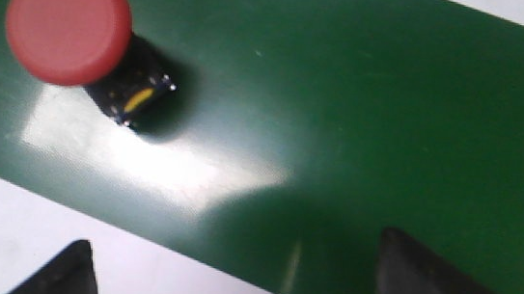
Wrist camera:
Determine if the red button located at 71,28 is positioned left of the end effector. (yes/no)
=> Yes.
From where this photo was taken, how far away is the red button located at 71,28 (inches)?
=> 5.4
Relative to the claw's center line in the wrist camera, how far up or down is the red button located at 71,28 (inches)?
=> up 2.1
